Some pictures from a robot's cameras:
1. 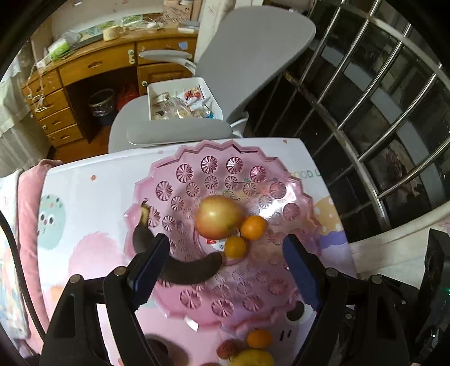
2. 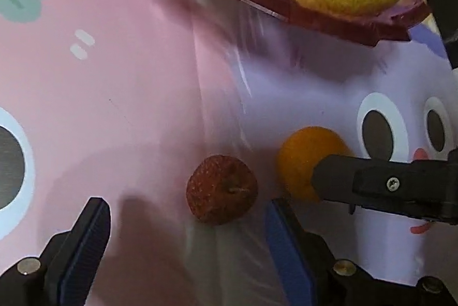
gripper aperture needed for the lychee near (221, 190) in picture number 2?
33 millimetres
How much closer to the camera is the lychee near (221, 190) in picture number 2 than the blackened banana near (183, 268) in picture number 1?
57 millimetres
